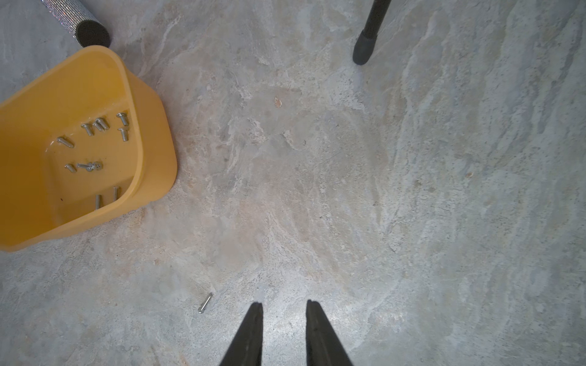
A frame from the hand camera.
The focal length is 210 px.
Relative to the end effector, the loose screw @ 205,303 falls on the left.
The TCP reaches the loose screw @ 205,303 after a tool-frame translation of 0.097 m to the left, 0.135 m down and 0.105 m forward.
